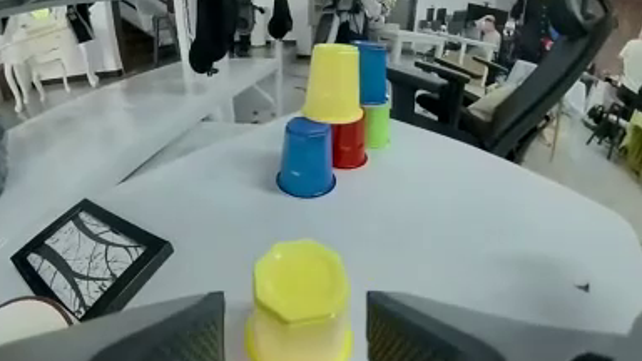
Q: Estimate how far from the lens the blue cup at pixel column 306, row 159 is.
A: Approximately 0.267m.
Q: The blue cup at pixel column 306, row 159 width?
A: Approximately 0.055m.
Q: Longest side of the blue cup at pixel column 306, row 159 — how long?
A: Approximately 0.089m.
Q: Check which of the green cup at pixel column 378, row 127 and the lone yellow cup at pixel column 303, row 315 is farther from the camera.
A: The green cup.
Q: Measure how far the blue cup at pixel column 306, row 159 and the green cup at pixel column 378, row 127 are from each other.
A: Approximately 0.162m.
